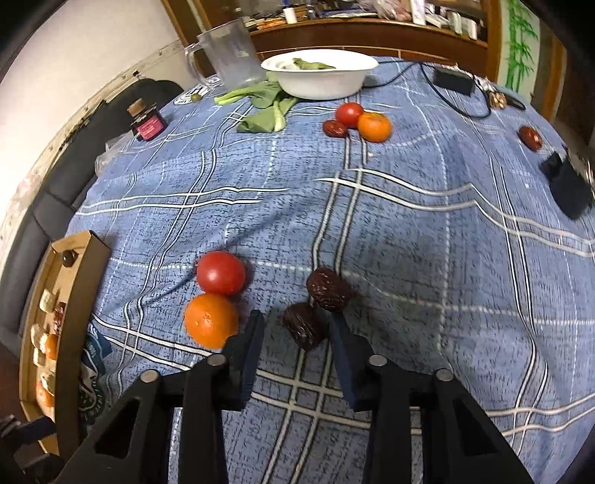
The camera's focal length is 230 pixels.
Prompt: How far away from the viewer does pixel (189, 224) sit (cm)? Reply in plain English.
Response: The depth of pixel (189, 224) is 19.0 centimeters.

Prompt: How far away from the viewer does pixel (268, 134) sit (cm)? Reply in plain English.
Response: The depth of pixel (268, 134) is 22.3 centimeters.

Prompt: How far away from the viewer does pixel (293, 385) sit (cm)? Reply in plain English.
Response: The depth of pixel (293, 385) is 11.3 centimeters.

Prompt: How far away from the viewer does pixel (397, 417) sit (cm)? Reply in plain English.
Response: The depth of pixel (397, 417) is 4.7 centimeters.

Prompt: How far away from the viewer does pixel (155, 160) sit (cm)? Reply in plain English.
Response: The depth of pixel (155, 160) is 28.2 centimeters.

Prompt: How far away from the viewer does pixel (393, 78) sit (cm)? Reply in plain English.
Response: The depth of pixel (393, 78) is 24.3 centimeters.

